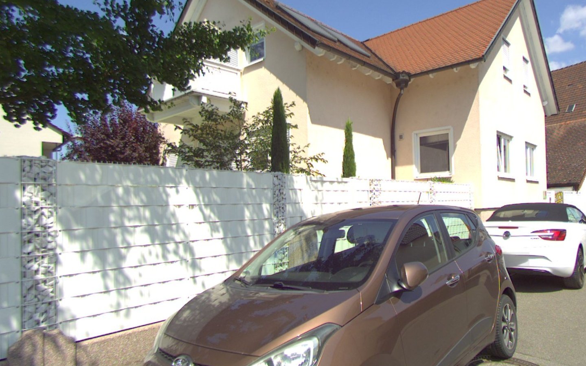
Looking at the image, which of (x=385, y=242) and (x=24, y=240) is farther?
(x=385, y=242)

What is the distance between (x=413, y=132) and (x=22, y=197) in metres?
10.7

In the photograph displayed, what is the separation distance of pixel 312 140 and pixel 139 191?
6228mm

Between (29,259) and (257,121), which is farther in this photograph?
(257,121)

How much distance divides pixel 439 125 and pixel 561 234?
594cm

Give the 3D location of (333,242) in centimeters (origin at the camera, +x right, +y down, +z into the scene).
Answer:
(43, 59, 414)

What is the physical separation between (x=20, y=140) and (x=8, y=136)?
61 centimetres

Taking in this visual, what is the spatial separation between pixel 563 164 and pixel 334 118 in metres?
16.7

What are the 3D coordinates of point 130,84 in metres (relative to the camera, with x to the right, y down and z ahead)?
(-2.40, -1.40, 6.19)

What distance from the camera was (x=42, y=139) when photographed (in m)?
26.6

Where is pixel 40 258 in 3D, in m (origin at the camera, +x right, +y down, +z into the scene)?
(-2.20, 0.63, 3.64)

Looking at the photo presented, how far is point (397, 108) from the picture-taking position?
41.8 ft

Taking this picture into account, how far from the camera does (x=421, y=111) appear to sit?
12143 mm

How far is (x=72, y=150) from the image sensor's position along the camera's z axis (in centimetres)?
1390

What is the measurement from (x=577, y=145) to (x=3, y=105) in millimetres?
25606

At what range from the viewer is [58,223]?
12.3 feet

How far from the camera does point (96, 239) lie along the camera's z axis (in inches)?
158

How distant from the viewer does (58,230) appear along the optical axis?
3742 millimetres

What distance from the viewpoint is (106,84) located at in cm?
627

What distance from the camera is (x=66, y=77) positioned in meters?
5.77

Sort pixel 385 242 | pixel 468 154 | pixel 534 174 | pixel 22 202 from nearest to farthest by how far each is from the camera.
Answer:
pixel 22 202 < pixel 385 242 < pixel 468 154 < pixel 534 174

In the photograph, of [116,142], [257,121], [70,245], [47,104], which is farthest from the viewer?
[116,142]

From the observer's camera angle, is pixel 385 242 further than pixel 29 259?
Yes
